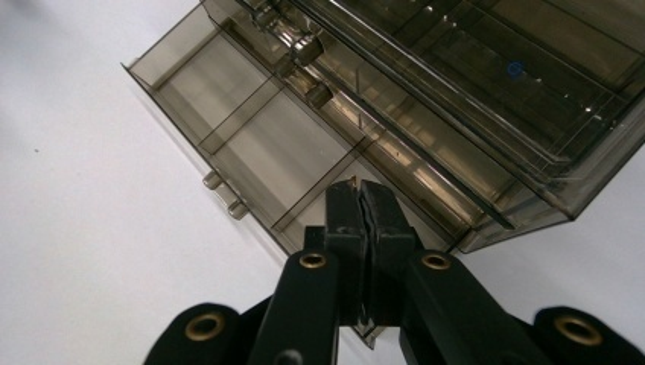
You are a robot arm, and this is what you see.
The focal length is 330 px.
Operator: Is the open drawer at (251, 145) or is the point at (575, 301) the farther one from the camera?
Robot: the open drawer at (251, 145)
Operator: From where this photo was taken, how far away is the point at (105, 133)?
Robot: 24 centimeters
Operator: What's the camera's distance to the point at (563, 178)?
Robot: 9 centimeters
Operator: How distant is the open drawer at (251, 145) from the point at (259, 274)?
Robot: 8 centimeters
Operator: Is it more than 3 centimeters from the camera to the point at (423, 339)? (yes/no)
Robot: yes
